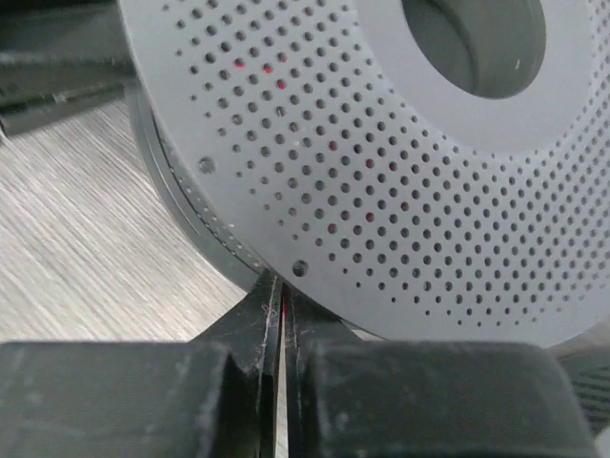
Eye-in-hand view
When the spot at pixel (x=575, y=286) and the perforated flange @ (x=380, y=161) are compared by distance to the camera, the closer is the perforated flange @ (x=380, y=161).
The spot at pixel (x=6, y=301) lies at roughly 19.4 cm from the camera.
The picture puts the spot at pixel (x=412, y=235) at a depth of 10.4 cm.
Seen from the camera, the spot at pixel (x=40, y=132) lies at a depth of 21.3 cm.
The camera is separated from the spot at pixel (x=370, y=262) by 10.0 cm.
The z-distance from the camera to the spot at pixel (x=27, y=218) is 20.3 cm.
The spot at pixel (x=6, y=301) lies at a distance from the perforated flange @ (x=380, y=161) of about 19.5 cm.
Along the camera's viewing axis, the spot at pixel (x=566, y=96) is 13.0 cm out.
